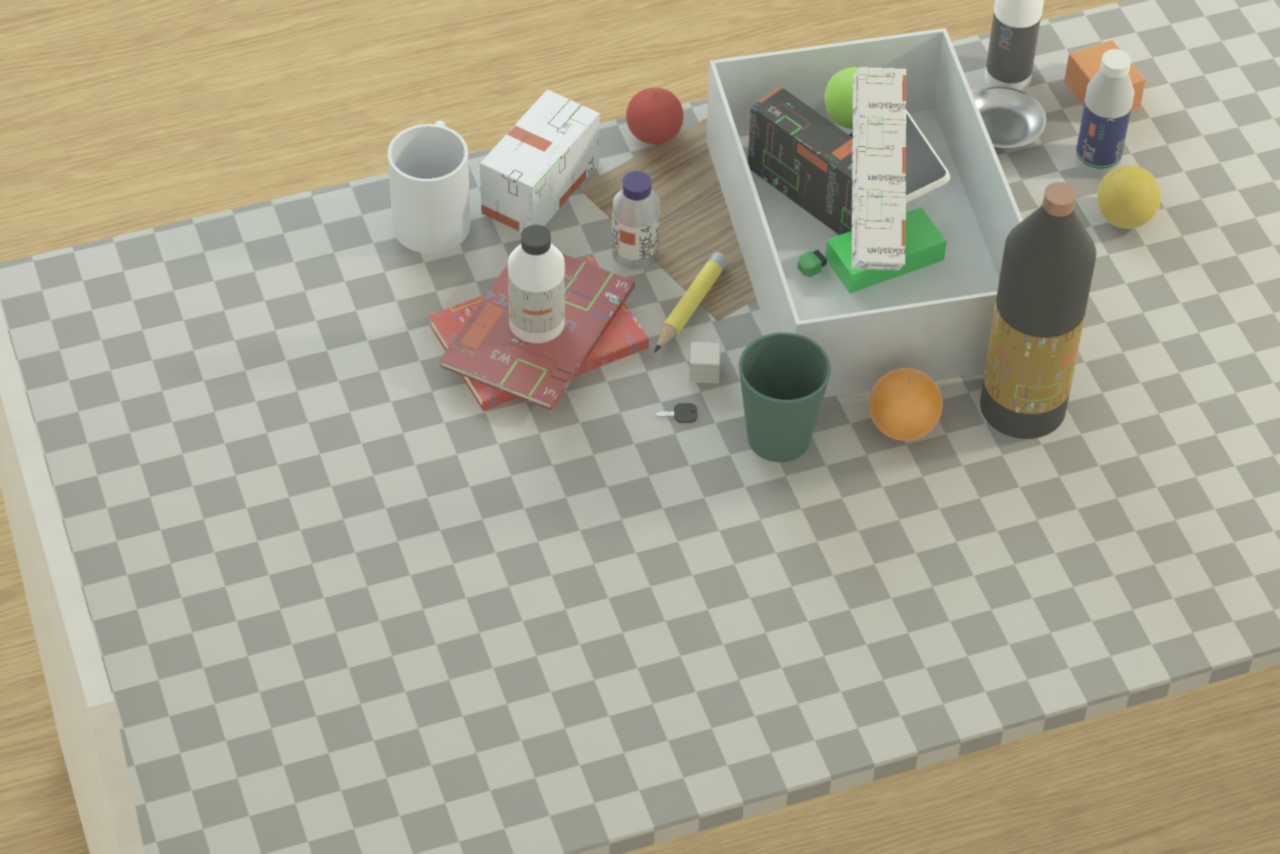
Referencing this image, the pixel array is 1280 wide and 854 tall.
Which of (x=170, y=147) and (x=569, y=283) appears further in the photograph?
(x=170, y=147)

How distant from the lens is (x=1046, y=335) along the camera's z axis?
297.2 centimetres

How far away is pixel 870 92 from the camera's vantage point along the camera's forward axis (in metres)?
3.108

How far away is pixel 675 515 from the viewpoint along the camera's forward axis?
3.025 m

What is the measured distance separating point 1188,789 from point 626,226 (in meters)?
1.211

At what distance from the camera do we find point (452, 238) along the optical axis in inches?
127.38

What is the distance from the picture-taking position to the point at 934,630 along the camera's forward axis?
2942 millimetres

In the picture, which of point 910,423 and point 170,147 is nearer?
point 910,423

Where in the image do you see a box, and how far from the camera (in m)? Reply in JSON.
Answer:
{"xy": [879, 168], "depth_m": 3.100}

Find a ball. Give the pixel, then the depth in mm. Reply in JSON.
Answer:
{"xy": [1128, 197], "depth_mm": 3232}

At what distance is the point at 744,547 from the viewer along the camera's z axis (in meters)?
3.002

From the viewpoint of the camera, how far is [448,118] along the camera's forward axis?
15.228 ft

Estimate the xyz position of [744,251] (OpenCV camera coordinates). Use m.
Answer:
(0.110, -0.185, 3.234)

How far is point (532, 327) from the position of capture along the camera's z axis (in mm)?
3113

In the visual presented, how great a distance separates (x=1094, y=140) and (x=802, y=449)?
1.682 feet

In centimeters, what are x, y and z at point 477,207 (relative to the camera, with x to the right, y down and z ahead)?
(-17.4, -23.5, 328.5)

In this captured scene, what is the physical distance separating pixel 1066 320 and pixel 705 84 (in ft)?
5.947

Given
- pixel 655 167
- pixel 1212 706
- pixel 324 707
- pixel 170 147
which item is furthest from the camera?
pixel 170 147

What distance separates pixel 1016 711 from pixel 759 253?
0.570 metres
